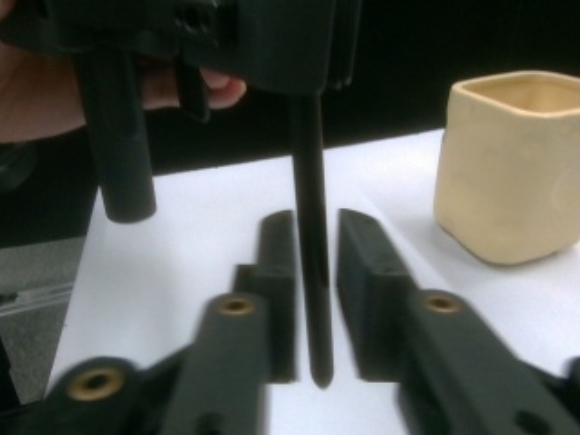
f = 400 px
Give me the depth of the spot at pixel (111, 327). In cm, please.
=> That's 24.7 centimetres.
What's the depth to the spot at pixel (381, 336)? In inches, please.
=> Around 2.9 inches.
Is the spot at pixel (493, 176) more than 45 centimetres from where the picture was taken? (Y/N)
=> N
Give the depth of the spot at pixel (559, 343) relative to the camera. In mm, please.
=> The depth is 222 millimetres.
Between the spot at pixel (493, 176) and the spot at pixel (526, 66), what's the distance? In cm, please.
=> They're about 100.2 centimetres apart.
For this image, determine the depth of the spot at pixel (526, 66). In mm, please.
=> I'd estimate 1036 millimetres.
